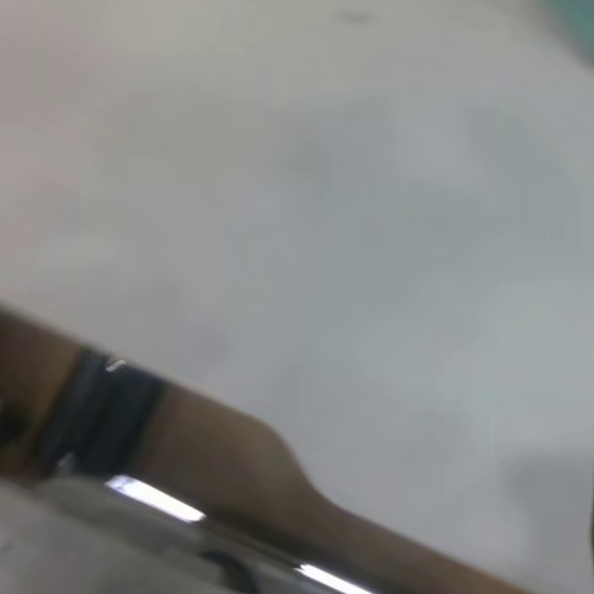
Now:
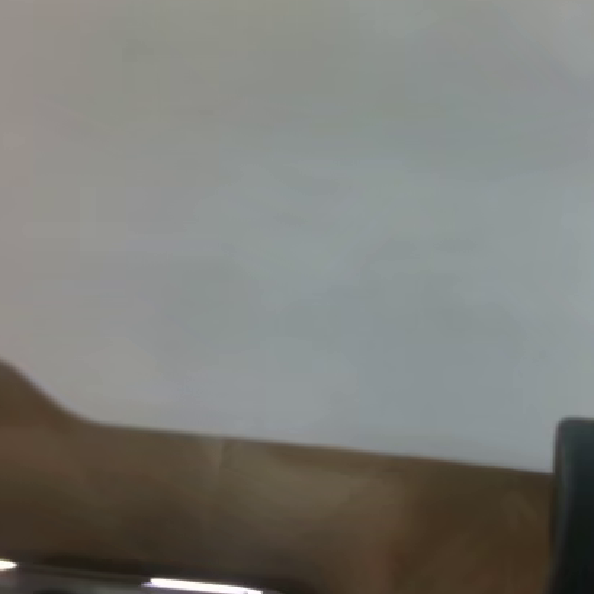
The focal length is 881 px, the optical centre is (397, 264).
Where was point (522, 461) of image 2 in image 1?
out of view
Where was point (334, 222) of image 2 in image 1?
[552, 408]
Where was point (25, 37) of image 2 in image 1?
[350, 200]
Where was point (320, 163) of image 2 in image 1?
[552, 354]
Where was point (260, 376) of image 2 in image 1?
[463, 518]
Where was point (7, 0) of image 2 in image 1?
[344, 168]
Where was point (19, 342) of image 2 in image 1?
[293, 438]
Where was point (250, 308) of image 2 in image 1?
[468, 460]
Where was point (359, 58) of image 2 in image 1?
out of view
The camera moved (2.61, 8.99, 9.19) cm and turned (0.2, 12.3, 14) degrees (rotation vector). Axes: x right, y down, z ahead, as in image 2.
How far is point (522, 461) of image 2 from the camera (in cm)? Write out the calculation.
In image 1: out of view, so can't triangulate
Depth by eye: about 39.2 cm
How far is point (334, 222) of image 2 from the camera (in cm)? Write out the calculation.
In image 1: (552, 408)
Lens distortion: small
Without the rotation = (552, 408) rotated by (-0.2, -12.3, -14) degrees = (393, 390)
Shift in y = 390 - 222 = 168 px
Pixels from centre = 390 - 264 = 126 px
Depth = (focal length * move down - pixels from centre * move ahead) / shift = (881 * 8.99 - 126 * 9.19) / 168 = (7920.19 - 1157.94) / 168 = 6762.25 / 168 = 40.3 cm
